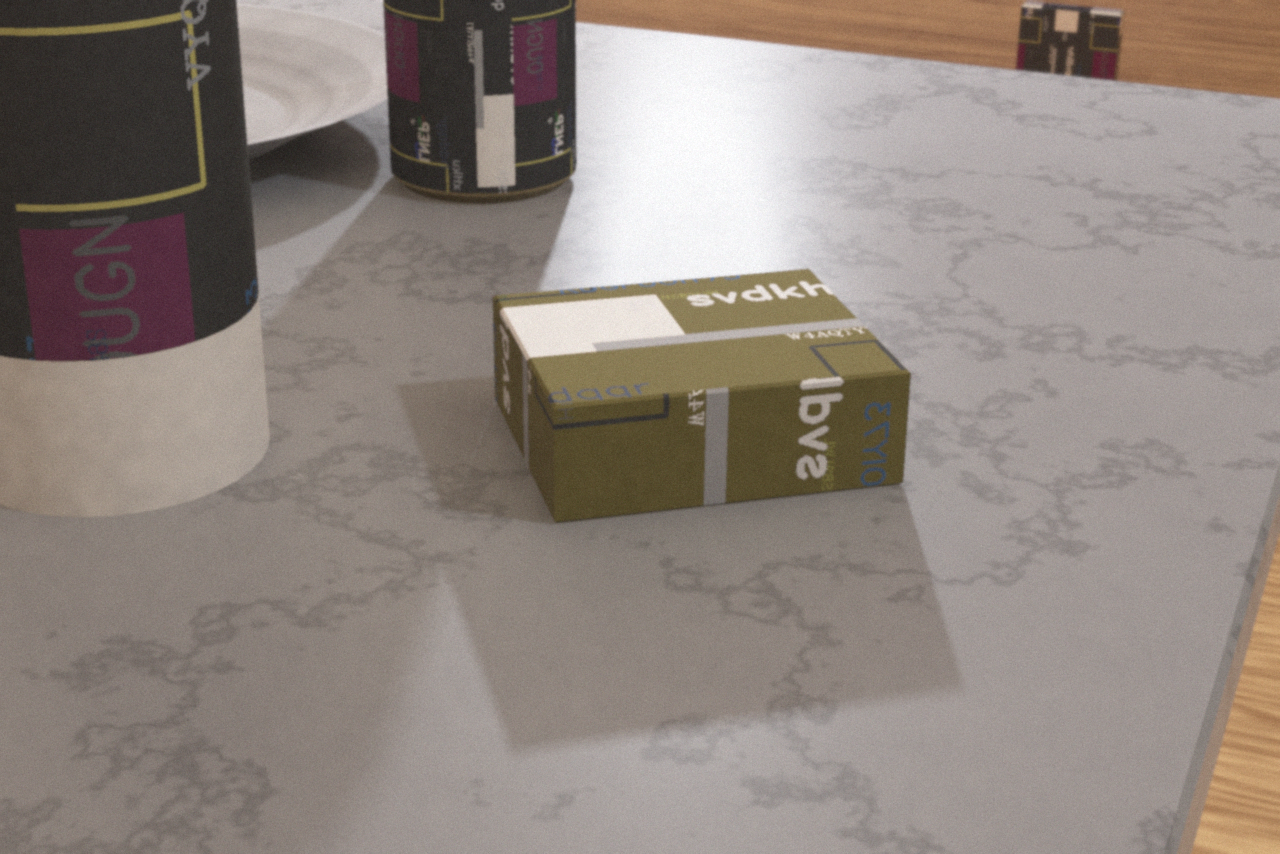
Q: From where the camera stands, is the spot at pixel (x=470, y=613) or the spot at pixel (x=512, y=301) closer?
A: spot at pixel (x=470, y=613)
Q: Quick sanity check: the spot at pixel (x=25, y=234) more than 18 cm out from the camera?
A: Yes.
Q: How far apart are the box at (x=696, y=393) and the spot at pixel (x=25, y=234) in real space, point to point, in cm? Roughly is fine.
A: 16
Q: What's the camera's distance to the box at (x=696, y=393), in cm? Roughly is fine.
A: 47
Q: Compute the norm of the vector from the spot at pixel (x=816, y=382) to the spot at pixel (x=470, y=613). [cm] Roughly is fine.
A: 10
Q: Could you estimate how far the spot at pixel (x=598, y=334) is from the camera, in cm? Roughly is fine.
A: 50
